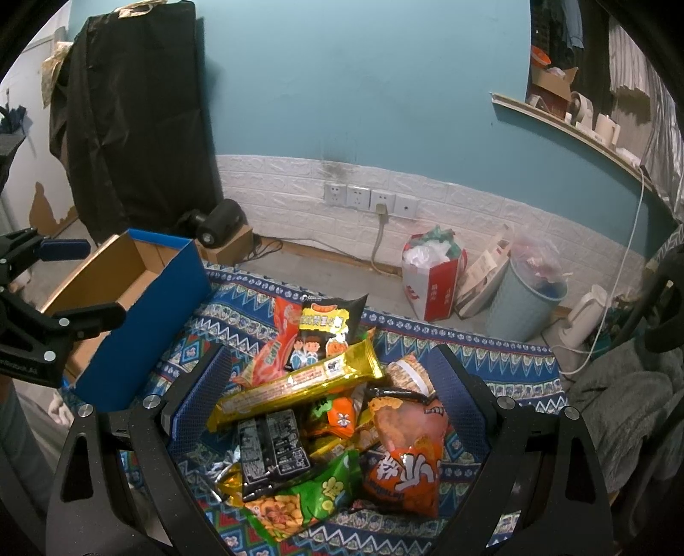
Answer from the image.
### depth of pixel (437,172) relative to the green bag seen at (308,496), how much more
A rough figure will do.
54 cm

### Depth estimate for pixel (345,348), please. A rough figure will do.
27 cm

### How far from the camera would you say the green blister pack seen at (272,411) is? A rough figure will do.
no green blister pack in this image

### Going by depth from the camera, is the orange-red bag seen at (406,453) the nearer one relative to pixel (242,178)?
yes

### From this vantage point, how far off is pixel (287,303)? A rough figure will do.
36 cm

